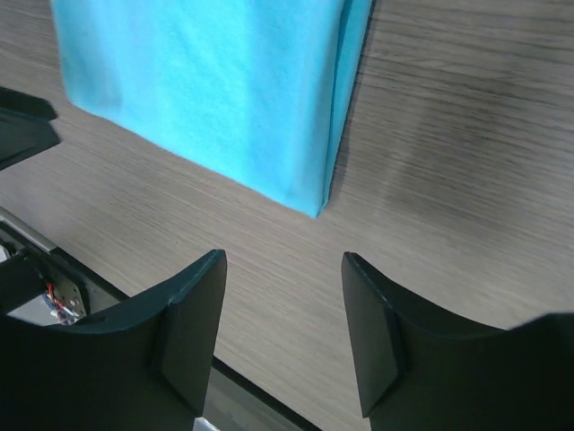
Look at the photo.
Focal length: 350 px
* **lateral gap from the gripper to the blue cloth at pixel x=238, y=85:** Left by 2.3 centimeters.
* **approach-axis distance from the jaw tips to the blue cloth at pixel x=238, y=85:** 8.0 centimeters.
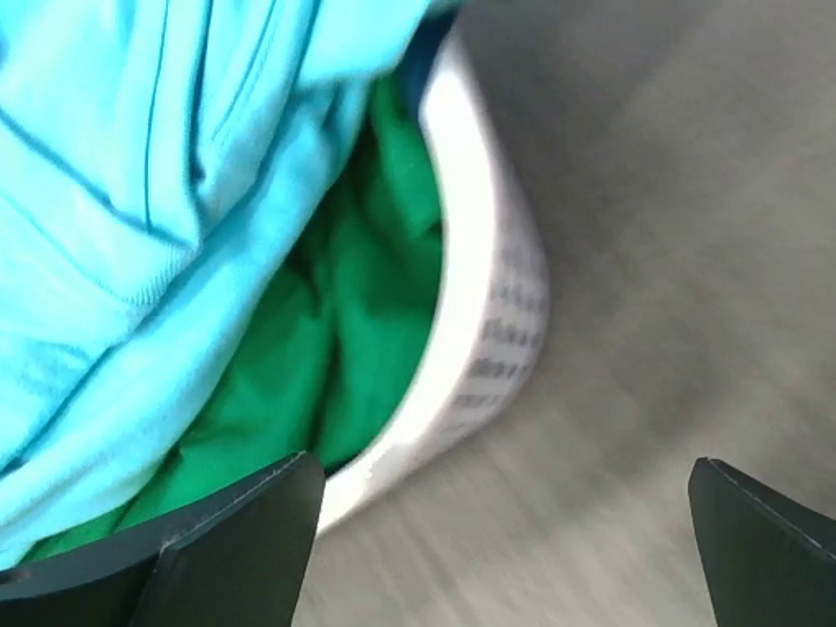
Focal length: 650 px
* **lateral gap from the gripper to the blue cloth at pixel x=168, y=139:** Left by 7.7 centimeters.
* **approach-axis distance from the jaw tips to the blue cloth at pixel x=168, y=139:** 5.7 centimeters.
